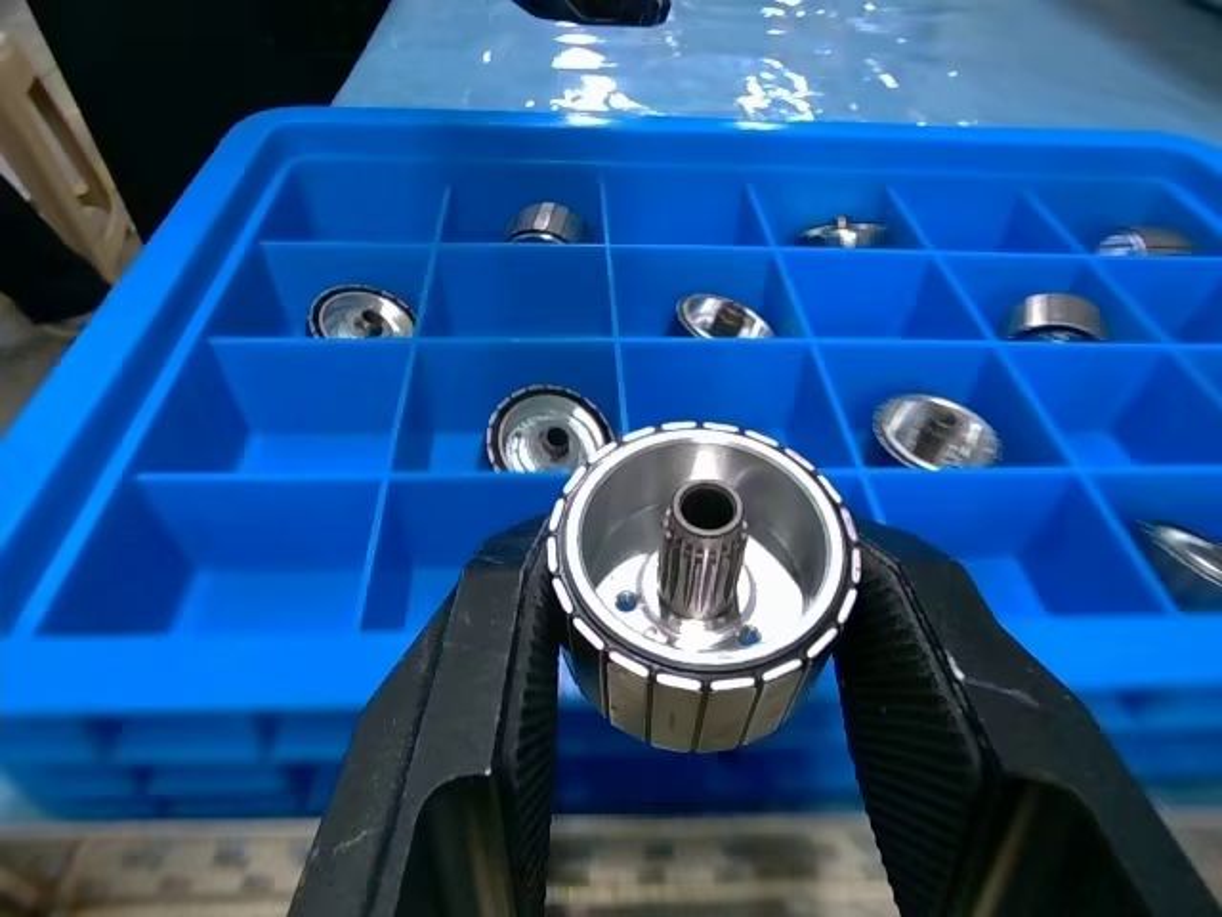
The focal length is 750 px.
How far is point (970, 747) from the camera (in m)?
0.061
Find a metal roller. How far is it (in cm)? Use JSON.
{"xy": [701, 583], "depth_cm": 8.0}
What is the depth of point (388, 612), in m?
0.161
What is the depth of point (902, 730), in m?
0.073
